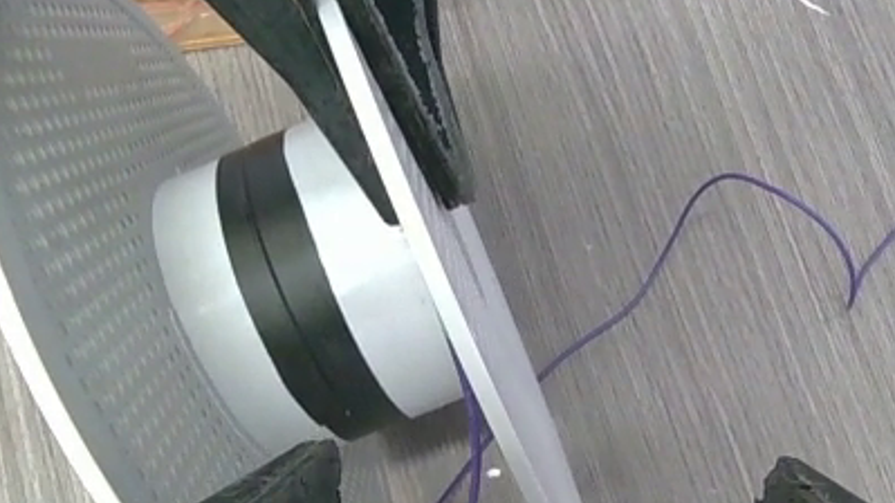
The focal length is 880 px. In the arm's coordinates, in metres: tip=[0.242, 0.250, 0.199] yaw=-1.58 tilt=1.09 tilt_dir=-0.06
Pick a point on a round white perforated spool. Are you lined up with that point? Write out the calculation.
Round white perforated spool: pixel (72, 108)
Where the gripper would land if lowered straight down: (542, 474)
Error right in the picture ≈ -0.096 m
Error up in the picture ≈ 0.074 m
Picture right, in the arm's axes = (cos(yaw), sin(yaw)) = (cos(-1.58), sin(-1.58)) = (-0.009, -1.000)
Picture up, in the arm's axes = (-sin(yaw), cos(yaw)) = (1.000, -0.009)
Move = error right × picture right + error up × picture up = -0.096 × (-0.009, -1.000) + 0.074 × (1.000, -0.009) = (0.075, 0.095) m
Target = tip + move = (0.242, 0.250) + (0.075, 0.095) = (0.317, 0.345) m
Length of the move = √(0.075² + 0.095²) = 0.121 m
Lined up (within 0.02 m)? 0.121 ≥ 0.02, so no
